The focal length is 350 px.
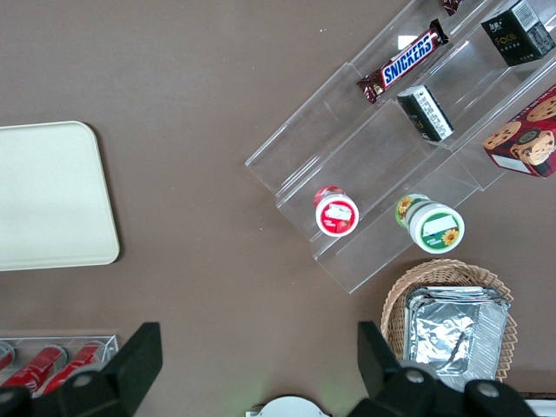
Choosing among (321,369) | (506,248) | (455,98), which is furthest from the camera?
(321,369)

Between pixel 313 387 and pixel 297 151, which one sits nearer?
pixel 297 151

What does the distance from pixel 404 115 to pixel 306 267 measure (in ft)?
1.030

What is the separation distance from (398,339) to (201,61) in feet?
1.961

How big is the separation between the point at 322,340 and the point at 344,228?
1.213 ft

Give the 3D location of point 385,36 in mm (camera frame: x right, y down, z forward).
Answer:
(156, -259, 531)

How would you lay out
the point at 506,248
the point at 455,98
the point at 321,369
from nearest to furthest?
the point at 455,98, the point at 506,248, the point at 321,369

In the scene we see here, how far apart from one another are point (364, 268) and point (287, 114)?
28.8cm

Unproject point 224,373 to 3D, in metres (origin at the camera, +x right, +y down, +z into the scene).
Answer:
(-0.121, 0.343, 0.710)

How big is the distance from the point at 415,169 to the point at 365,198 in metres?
0.095

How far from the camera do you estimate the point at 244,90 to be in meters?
0.560

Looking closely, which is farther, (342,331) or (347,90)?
(342,331)

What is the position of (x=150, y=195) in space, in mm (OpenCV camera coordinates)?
(-235, -19, 611)

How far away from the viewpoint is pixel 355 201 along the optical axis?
23.90 inches

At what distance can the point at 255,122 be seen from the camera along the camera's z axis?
1.880 feet

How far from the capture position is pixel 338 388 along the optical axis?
0.715 metres

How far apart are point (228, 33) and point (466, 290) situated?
22.61 inches

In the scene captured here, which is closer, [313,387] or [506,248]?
[506,248]

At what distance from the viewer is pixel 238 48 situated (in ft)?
1.780

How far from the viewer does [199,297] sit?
664mm

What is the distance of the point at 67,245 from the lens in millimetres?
640

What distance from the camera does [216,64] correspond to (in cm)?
55.0

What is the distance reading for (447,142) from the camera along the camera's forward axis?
1.529 feet
